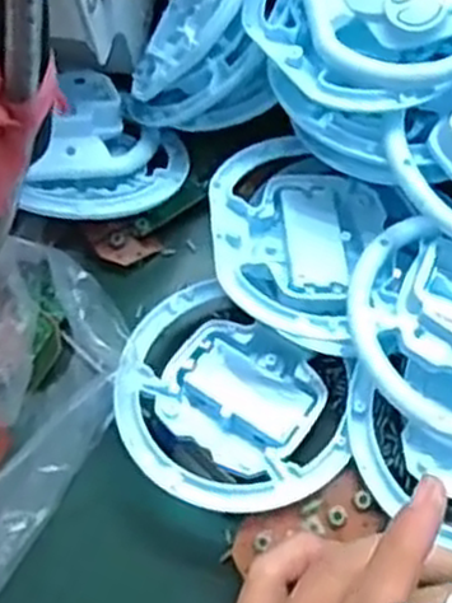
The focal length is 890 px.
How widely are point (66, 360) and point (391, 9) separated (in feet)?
0.692

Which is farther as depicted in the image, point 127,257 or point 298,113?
point 127,257

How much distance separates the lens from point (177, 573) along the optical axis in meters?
0.400

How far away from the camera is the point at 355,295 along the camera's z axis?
1.206 feet

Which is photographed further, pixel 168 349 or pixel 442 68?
pixel 168 349

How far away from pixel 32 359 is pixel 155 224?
0.277 feet

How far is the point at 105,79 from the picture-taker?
1.430 feet

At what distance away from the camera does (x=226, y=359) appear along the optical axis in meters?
0.398

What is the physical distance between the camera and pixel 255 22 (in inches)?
15.03

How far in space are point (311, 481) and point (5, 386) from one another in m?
0.141

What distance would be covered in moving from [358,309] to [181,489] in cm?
10.0

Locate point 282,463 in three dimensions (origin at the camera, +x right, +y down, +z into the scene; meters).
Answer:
(0.023, 0.064, 0.366)

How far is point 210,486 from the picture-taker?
1.187 ft

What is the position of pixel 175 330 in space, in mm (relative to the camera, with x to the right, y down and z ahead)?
(-22, 12, 401)

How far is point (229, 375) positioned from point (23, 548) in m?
0.108

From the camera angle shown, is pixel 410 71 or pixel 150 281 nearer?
pixel 410 71

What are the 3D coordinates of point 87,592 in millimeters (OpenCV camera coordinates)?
(-57, 119, 387)

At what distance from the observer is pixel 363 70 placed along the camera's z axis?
14.36 inches

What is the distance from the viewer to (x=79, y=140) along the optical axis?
15.96 inches

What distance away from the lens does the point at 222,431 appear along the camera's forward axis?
39.0 centimetres

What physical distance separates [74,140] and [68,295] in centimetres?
7.7
